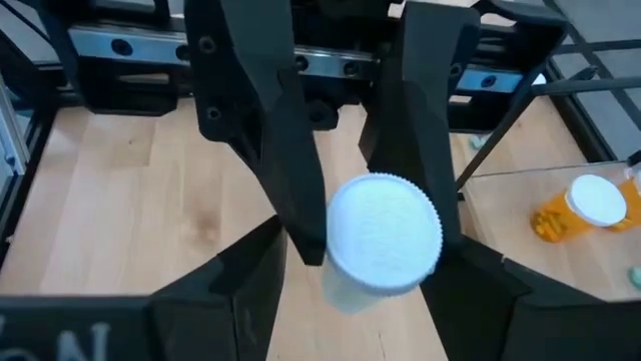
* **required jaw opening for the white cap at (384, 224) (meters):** 0.024
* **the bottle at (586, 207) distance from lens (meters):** 0.270
